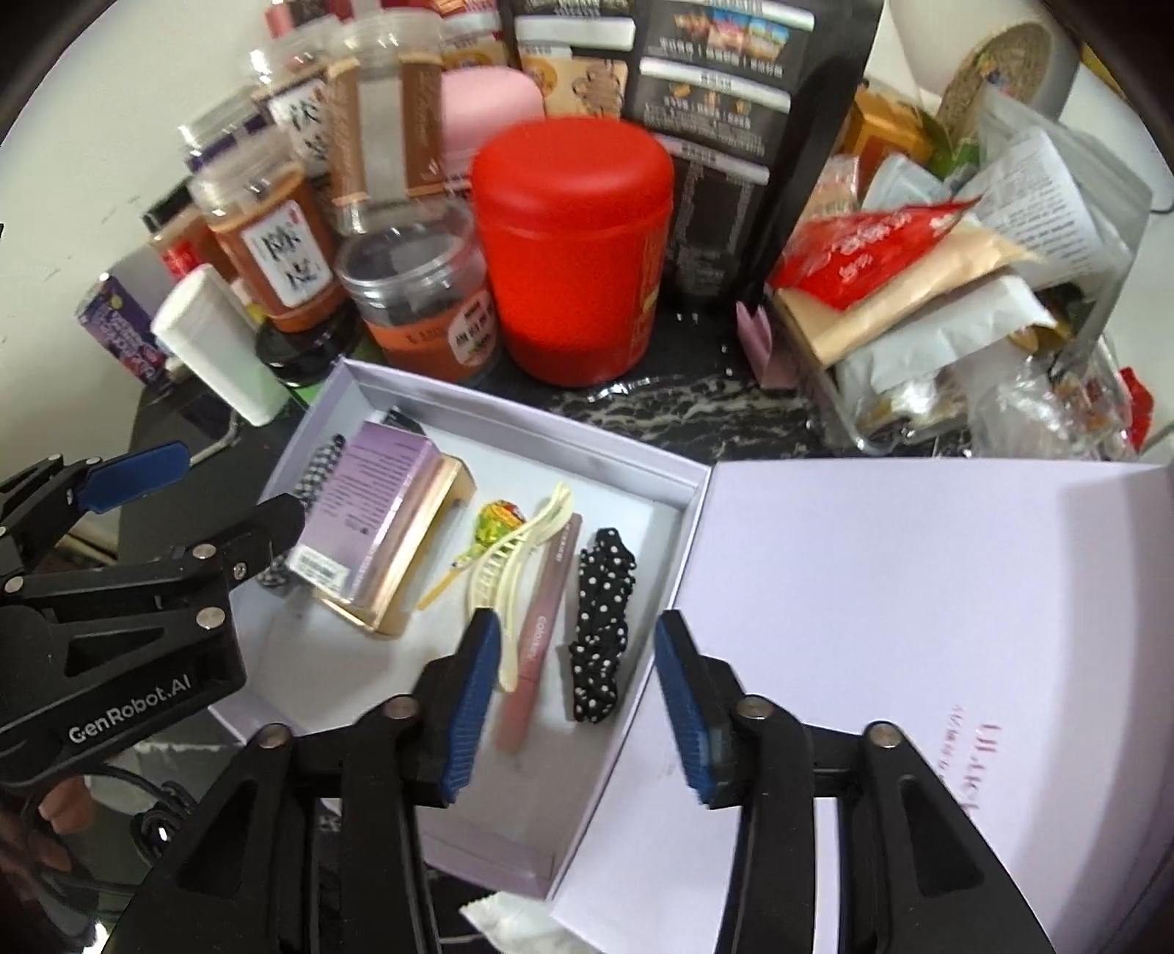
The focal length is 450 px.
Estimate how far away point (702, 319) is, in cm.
30.6
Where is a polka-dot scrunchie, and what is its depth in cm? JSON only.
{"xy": [605, 568], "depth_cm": 22.4}
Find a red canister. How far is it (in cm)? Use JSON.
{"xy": [572, 200], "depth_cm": 15.8}
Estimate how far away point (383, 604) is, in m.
0.20
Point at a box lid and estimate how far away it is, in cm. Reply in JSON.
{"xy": [943, 601], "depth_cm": 10.8}
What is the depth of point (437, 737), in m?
0.07
